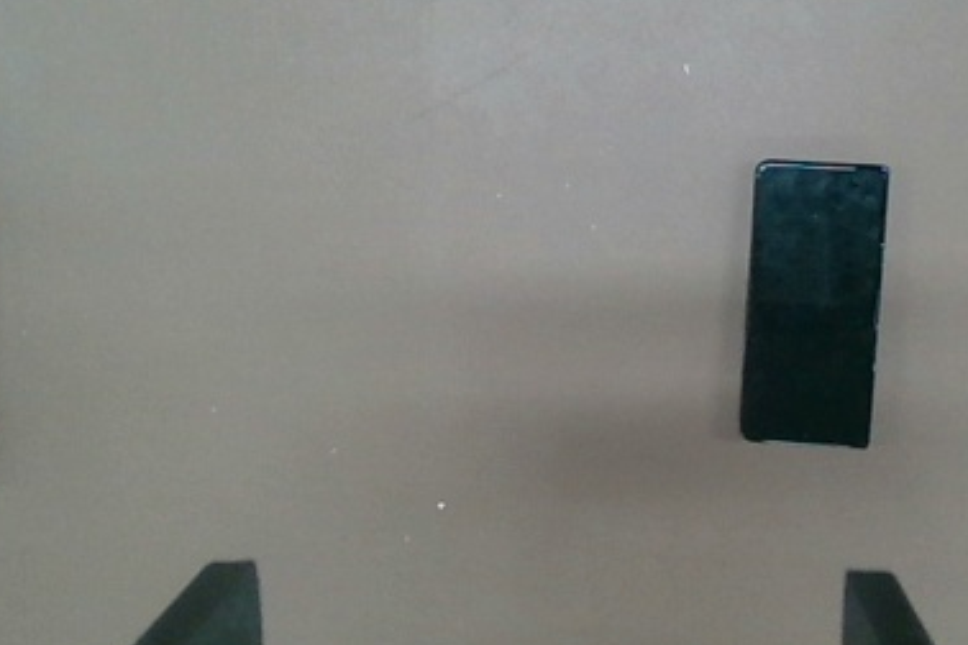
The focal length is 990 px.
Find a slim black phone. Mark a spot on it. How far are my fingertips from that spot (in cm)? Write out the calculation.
Where the fingertips would meet: at (561, 592), depth ~ 16.4 cm
Slim black phone: at (815, 213), depth ~ 54.4 cm
Ahead = object depth - fingertip depth = 54.4 - 16.4 = 38.0 cm
Right of the fingertips ~ 11.5 cm
Down from the fingertips ~ -7.0 cm
Distance = sqrt(ahead**2 + right**2 + down**2) = sqrt(38.0**2 + 11.5**2 + (-7.0)**2) = 40.3 cm
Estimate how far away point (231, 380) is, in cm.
56.8
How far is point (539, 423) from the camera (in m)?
0.565
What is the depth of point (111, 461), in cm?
57.5
